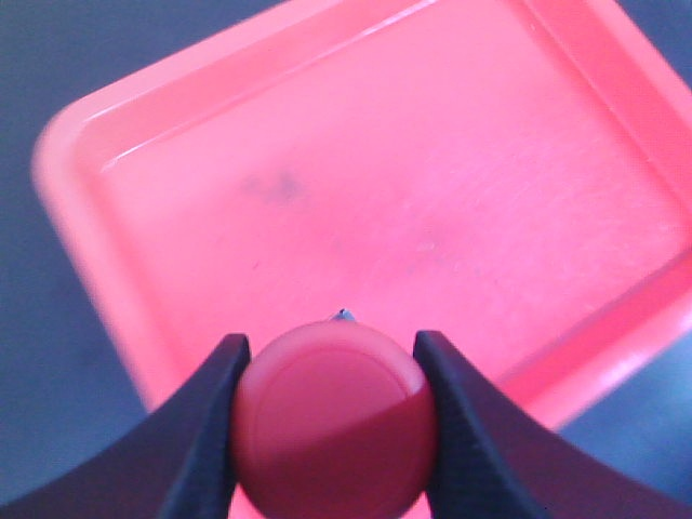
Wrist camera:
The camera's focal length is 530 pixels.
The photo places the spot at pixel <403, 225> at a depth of 0.30 m.
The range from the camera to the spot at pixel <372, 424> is 0.08 m.
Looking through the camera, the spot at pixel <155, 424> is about 0.08 m away.
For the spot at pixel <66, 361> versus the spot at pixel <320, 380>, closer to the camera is the spot at pixel <320, 380>.
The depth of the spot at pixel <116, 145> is 0.30 m.
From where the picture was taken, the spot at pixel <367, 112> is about 0.32 m away.
